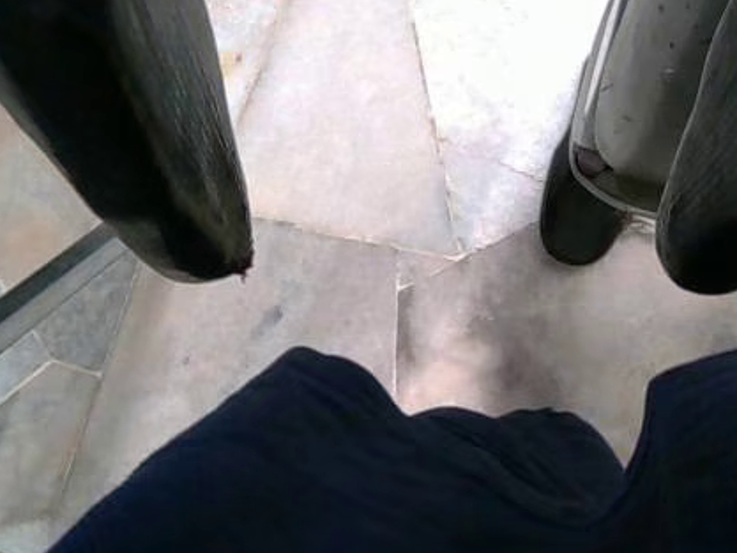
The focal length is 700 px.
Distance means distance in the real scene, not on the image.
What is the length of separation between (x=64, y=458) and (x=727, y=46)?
68.1 cm

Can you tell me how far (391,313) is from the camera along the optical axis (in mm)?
604

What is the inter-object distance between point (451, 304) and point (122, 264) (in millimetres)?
296

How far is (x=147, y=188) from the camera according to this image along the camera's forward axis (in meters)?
0.075

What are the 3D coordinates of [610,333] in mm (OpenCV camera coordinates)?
(200, 47, 566)

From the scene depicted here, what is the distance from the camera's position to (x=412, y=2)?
2.034ft

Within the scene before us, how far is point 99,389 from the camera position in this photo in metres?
0.649

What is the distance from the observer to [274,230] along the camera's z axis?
62.7cm

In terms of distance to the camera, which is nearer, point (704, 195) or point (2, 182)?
point (704, 195)

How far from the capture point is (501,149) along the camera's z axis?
59.6cm

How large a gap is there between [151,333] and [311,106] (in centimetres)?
24.4

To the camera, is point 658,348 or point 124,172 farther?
point 658,348

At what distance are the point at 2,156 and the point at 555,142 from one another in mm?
496

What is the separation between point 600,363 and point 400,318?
17.2cm

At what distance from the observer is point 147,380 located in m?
0.641

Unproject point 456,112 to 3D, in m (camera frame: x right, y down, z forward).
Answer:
(0.076, -0.139, 0.605)

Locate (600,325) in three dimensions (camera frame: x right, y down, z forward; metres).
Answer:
(0.192, 0.041, 0.569)

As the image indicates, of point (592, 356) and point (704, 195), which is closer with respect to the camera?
point (704, 195)

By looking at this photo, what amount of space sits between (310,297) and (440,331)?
117 mm

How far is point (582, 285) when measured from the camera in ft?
1.886

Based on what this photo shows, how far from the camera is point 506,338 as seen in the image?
58.3cm
